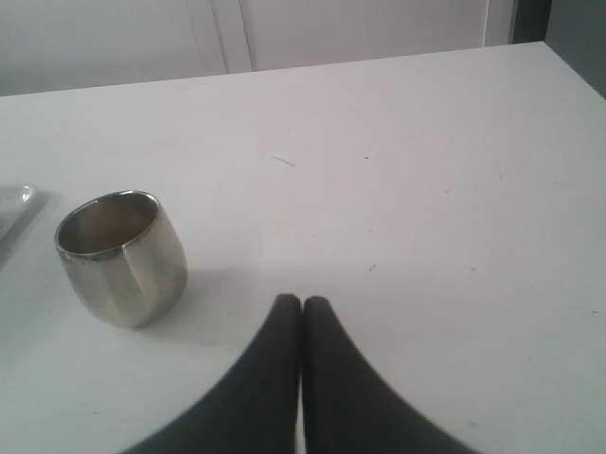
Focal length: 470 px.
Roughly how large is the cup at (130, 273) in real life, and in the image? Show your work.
Actual size: about 9.5 cm
Endpoints: (93, 198), (153, 318)
Size in the image = sqrt((153 - 93)^2 + (318 - 198)^2) = 134 px
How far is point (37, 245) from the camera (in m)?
0.437
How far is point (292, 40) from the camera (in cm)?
111.7
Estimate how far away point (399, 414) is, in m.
0.069
